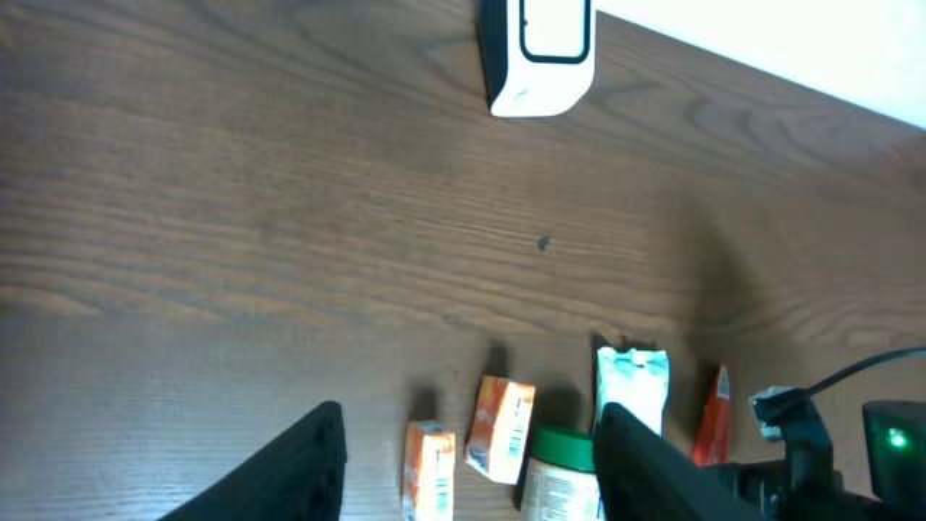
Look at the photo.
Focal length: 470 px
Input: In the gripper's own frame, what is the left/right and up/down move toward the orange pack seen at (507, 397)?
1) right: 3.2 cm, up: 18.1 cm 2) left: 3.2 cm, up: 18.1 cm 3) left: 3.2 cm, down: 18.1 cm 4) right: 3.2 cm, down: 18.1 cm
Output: 4) right: 3.2 cm, down: 18.1 cm
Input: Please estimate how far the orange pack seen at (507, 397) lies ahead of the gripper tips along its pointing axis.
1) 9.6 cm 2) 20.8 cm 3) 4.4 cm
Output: 2) 20.8 cm
